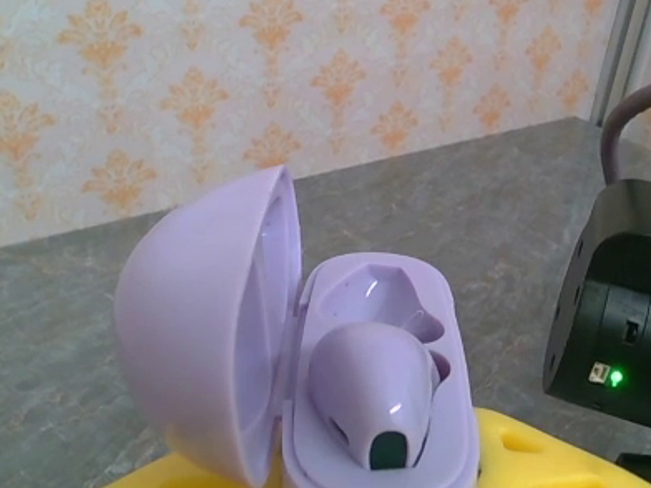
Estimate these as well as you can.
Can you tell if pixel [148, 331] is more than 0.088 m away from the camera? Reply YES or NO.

NO

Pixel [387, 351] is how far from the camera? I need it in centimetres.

6.4 cm

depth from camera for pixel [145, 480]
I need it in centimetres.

7.3 cm

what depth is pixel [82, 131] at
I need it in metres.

0.525 m

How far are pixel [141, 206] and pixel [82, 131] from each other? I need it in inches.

3.4 in

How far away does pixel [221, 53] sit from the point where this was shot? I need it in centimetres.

55.2 cm

